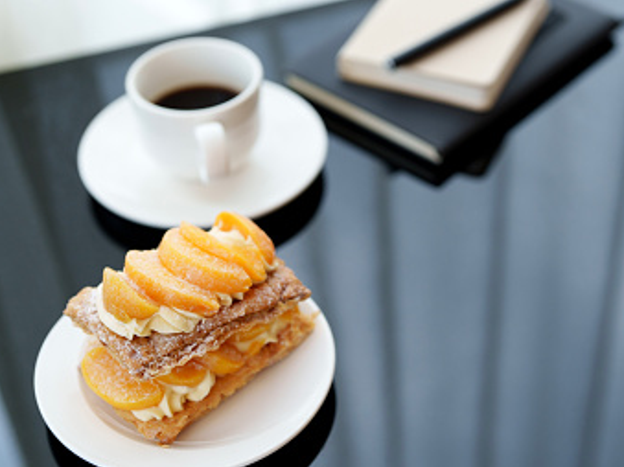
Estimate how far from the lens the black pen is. About 1.03 m from the camera.
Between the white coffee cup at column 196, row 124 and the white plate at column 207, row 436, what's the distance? Looks like 0.20 m.
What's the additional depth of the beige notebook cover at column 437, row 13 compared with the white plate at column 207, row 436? 0.22 m, approximately.
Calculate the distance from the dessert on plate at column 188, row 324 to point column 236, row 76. Somewhere around 0.22 m.
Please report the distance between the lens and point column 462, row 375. I'd say 0.91 m.
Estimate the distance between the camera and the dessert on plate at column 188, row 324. It's 0.82 m away.
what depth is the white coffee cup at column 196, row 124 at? Looks like 0.94 m.
